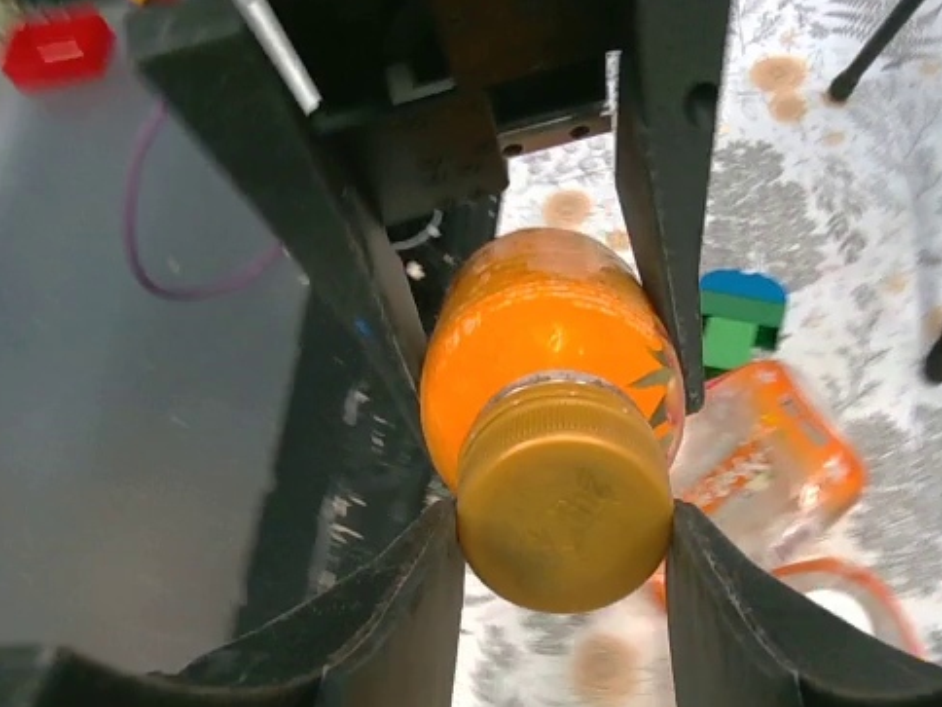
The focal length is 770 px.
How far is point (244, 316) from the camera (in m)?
0.62
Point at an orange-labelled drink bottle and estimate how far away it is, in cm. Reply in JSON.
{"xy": [549, 394], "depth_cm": 13.6}
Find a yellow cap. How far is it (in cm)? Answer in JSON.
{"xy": [563, 485], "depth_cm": 13.0}
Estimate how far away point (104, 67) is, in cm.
80.4
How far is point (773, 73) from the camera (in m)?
0.65
